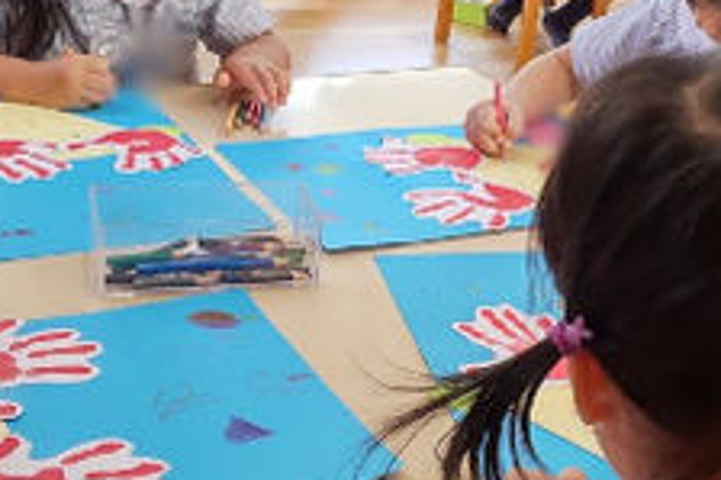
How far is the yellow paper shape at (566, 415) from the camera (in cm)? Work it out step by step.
Edges: (533, 413), (601, 450)
Actual size: about 5.1 cm
Size in the image = sqrt((601 - 533)^2 + (450 - 413)^2) = 77 px
Focal length: about 1320 px
Depth = focal length * actual size / size in the image = 1320 * 5.1 / 77 = 87.4 cm
